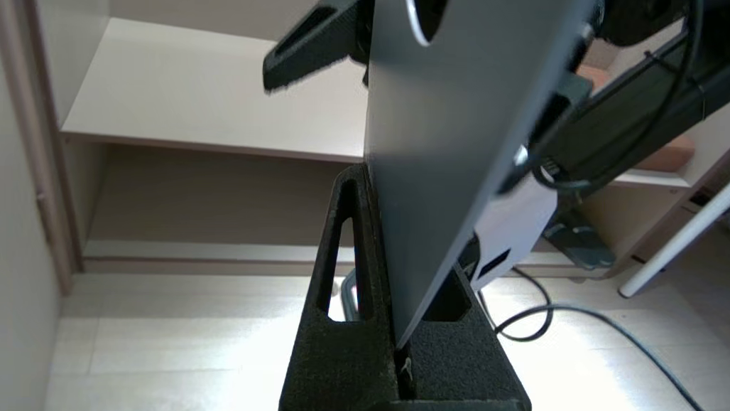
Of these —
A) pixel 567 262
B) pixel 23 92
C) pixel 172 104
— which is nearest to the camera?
pixel 23 92

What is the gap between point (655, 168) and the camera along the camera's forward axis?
1196 millimetres

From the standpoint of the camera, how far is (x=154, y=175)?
1125 mm

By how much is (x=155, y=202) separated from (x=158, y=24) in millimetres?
407

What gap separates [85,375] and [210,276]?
309mm

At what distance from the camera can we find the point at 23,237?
2.083 feet

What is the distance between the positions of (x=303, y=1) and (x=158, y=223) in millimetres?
610

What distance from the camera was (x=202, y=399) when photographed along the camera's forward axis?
836mm

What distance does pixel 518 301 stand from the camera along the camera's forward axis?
1214 millimetres

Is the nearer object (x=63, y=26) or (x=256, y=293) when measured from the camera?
(x=63, y=26)

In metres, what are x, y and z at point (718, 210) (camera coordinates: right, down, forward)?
(0.849, 0.013, 1.170)

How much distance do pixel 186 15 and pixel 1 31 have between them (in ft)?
1.73

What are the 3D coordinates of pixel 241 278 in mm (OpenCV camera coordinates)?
(-284, 166, 1042)

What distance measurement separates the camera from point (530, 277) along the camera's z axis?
4.235ft

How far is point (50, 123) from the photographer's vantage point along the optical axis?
0.67 metres

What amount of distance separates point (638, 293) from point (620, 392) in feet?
1.30

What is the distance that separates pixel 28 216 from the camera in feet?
2.13

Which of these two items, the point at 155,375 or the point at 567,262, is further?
the point at 567,262

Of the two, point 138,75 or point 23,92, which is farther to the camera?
point 138,75

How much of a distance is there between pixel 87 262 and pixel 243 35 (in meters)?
0.61

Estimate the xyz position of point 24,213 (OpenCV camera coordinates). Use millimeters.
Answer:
(-499, 12, 637)

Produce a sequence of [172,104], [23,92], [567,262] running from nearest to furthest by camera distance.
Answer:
1. [23,92]
2. [172,104]
3. [567,262]

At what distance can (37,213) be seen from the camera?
27.18 inches
